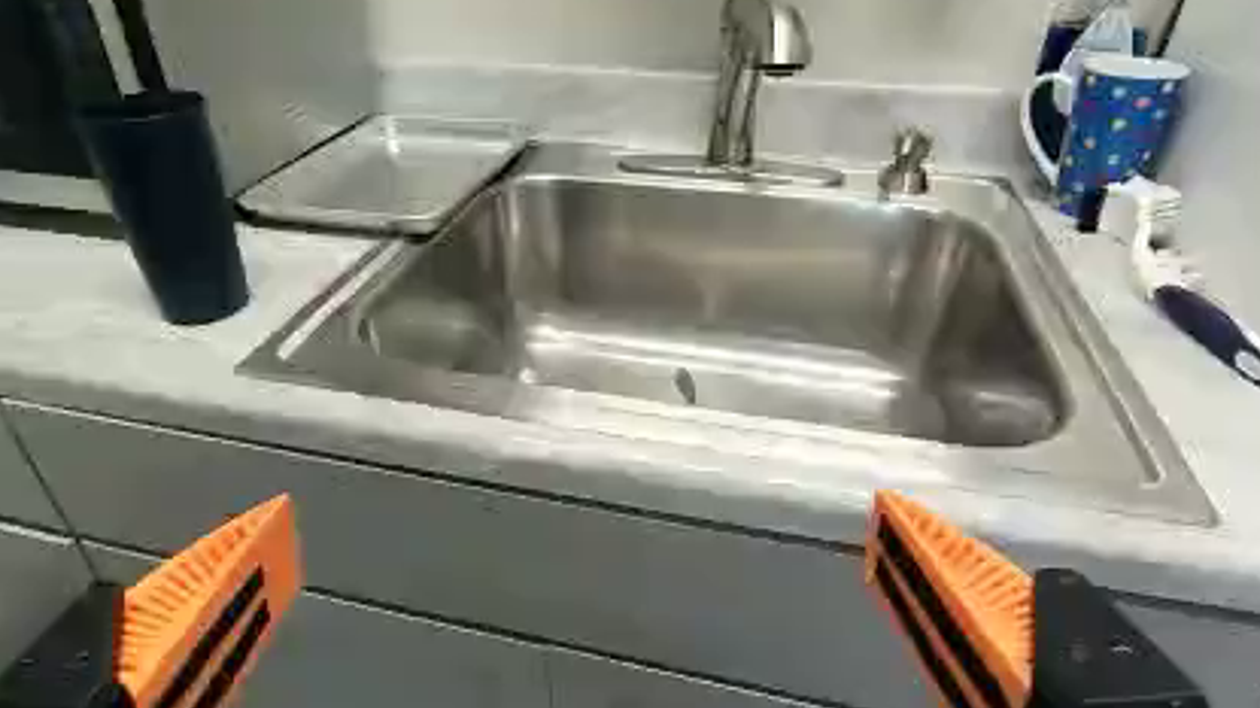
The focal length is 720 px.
Q1. Measure longest side of the dark cup. Report lengths in millimeters. A rough figure will do.
A1. close to 178 mm

Q2. Range to the tap @ column 763, row 31, in millimeters? A rough figure will do.
A2. Around 603 mm.

